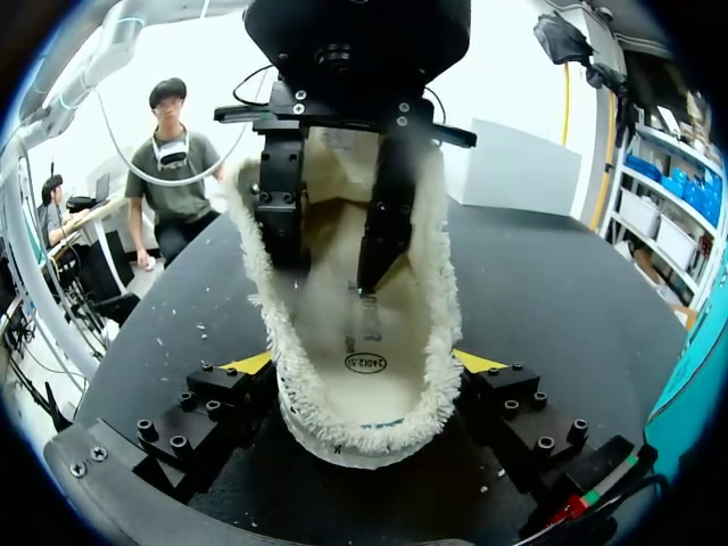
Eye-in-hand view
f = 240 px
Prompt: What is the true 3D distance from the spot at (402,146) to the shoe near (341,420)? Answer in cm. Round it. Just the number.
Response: 12

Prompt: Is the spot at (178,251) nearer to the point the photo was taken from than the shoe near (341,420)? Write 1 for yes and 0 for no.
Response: 0

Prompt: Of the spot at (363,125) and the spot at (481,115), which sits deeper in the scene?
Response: spot at (481,115)

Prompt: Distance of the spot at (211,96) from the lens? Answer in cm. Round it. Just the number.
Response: 106

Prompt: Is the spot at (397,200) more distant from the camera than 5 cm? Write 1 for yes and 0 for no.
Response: 1

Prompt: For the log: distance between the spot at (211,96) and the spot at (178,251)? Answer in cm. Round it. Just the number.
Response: 116

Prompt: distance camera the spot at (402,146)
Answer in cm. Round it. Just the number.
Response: 11

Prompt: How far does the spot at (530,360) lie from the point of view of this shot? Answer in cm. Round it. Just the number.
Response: 12

